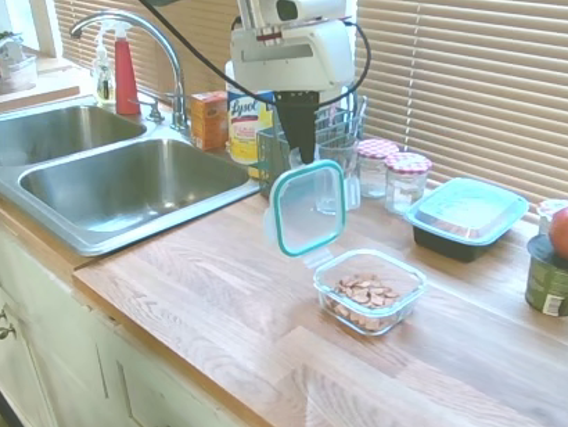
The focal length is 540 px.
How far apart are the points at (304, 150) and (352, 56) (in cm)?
14.2
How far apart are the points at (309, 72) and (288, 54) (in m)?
0.041
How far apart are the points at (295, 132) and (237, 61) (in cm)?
12.8
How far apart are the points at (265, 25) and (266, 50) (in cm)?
5.5
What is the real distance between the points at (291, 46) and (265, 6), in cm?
5.4
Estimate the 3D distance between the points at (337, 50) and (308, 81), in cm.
5.5
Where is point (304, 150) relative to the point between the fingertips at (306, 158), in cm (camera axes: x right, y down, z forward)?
-0.4, -0.8, -2.0
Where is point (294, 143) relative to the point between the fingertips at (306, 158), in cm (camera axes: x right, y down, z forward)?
-1.7, -1.9, -1.0
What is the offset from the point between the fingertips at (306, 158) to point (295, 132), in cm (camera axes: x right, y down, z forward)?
-1.5, -3.1, -2.2
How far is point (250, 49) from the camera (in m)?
0.697
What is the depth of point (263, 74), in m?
0.692
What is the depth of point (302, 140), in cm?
69.8
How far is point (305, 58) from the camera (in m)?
0.621
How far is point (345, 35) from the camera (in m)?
0.599
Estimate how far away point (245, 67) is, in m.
0.716
